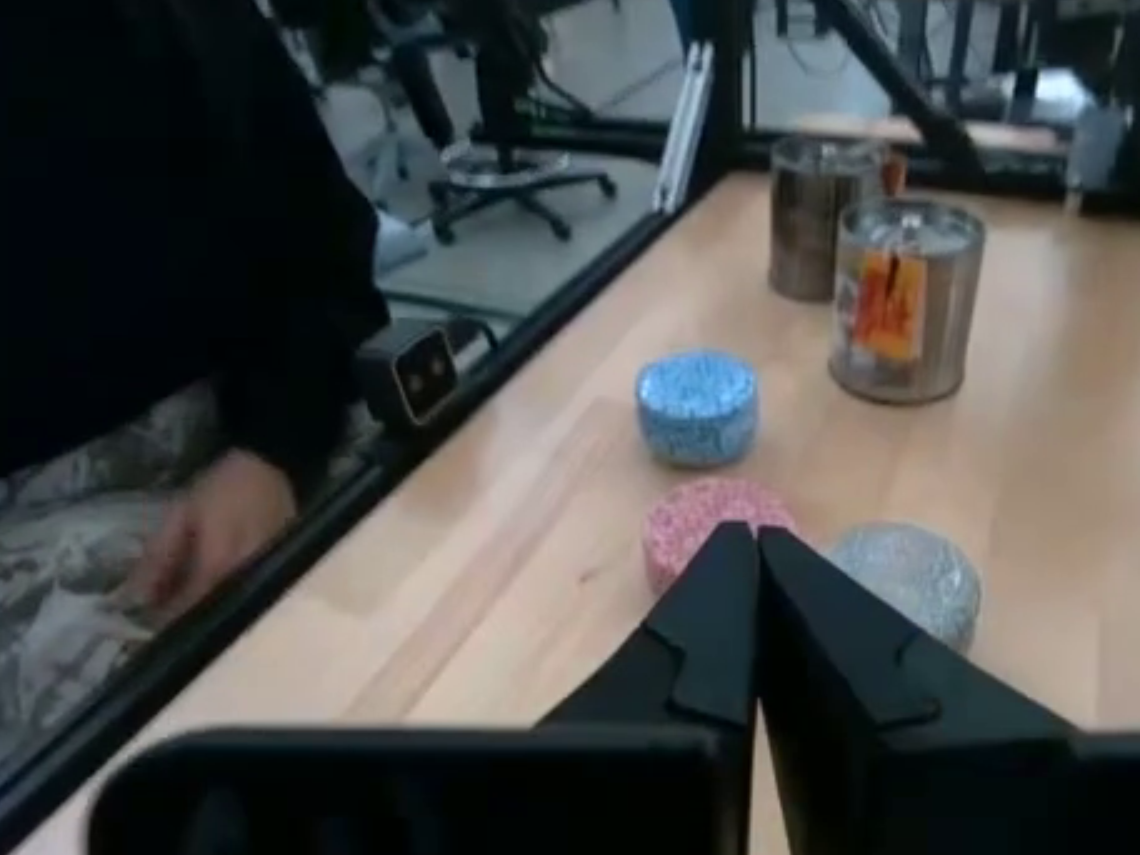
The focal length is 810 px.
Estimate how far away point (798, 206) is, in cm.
51.1
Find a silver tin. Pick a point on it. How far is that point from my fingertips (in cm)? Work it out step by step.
Where the fingertips would meet: at (763, 563), depth ~ 10.9 cm
Silver tin: at (913, 238), depth ~ 40.2 cm
Ahead = object depth - fingertip depth = 40.2 - 10.9 = 29.3 cm
Right of the fingertips ~ 10.3 cm
Down from the fingertips ~ -11.1 cm
Total distance = sqrt(ahead**2 + right**2 + down**2) = sqrt(29.3**2 + 10.3**2 + (-11.1)**2) = 33.0 cm
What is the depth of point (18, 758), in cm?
29.5
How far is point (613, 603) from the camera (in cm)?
34.3
